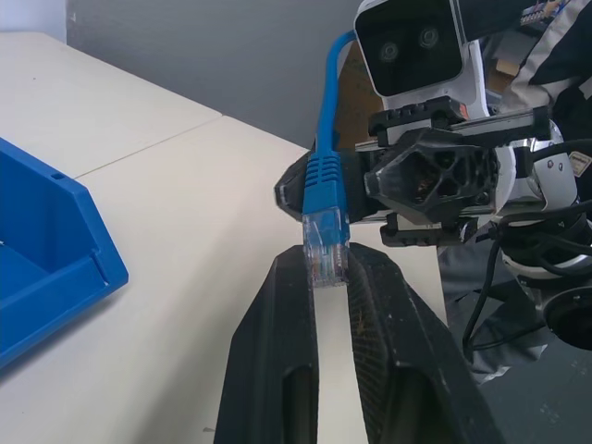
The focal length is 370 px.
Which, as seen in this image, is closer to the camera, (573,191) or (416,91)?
(416,91)

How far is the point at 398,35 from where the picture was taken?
0.152 m

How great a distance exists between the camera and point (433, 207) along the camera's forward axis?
4.65 inches

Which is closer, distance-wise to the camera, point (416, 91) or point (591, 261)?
point (416, 91)

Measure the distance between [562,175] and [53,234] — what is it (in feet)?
1.080

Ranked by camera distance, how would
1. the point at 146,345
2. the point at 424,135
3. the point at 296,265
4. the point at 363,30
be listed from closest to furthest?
1. the point at 296,265
2. the point at 424,135
3. the point at 363,30
4. the point at 146,345

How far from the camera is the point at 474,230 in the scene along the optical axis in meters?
0.195

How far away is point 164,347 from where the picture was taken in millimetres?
227

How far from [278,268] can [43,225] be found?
8.53 inches

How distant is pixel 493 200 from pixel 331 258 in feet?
0.304

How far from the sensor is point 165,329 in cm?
23.5

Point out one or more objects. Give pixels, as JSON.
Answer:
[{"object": "blue cable", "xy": [325, 176]}]

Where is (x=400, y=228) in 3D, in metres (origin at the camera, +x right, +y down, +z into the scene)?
(0.052, 0.002, 0.182)

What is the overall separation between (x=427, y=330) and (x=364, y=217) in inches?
4.41

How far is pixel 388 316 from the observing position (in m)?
0.065

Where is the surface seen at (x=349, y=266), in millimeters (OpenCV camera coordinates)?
(13, 11, 91)

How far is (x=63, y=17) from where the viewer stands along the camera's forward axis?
0.681 meters

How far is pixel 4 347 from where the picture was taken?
0.172 m
